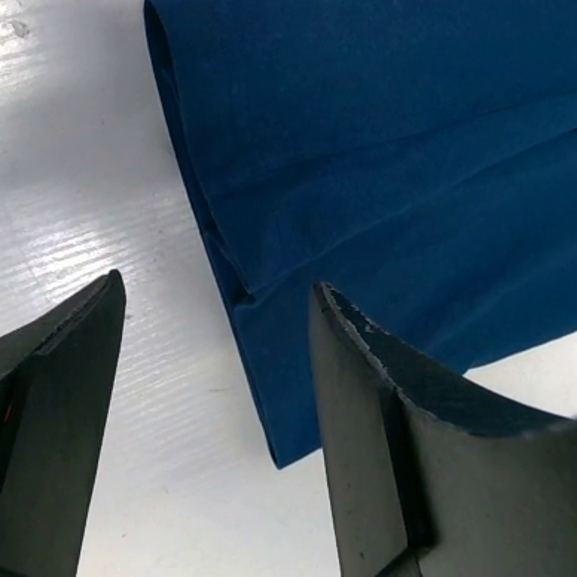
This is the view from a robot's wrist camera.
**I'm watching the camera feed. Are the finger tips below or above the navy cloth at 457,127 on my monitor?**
Below

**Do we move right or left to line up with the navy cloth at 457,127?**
Right

